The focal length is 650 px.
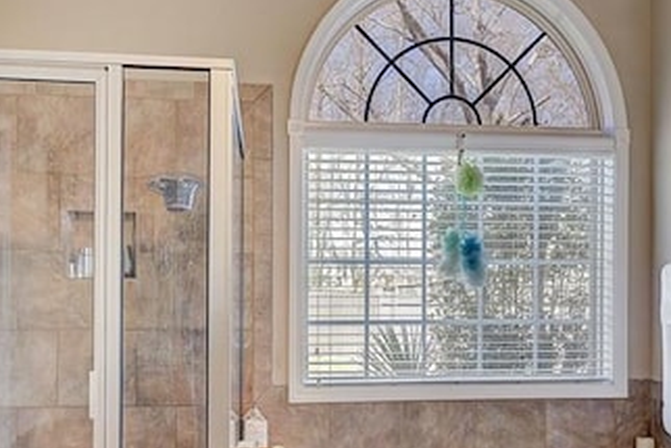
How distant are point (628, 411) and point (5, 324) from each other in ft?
7.96

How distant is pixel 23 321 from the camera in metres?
1.97

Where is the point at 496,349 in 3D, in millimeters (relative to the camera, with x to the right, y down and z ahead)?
(676, 531, 2702)

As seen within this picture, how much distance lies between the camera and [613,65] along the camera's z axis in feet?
9.28

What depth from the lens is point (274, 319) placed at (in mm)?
2557

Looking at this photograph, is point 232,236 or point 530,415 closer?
point 232,236

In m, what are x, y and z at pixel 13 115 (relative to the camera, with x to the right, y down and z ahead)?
(-0.93, -0.31, 1.88)

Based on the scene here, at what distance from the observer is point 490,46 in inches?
112

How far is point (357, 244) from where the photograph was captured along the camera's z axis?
2.66m

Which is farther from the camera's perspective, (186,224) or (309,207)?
(309,207)

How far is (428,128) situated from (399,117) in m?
0.13

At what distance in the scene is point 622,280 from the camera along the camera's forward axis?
2.75 m

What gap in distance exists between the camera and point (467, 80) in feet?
9.27

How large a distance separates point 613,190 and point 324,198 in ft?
4.02

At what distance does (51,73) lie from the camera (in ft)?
5.75

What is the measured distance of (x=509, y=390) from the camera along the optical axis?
8.64 ft

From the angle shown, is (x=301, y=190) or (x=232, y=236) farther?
(x=301, y=190)

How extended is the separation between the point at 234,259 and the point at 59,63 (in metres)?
0.70

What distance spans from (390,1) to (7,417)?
2.16m

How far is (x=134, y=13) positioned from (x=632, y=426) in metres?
2.64

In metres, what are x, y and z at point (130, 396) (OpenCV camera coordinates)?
(-0.56, 0.47, 1.72)
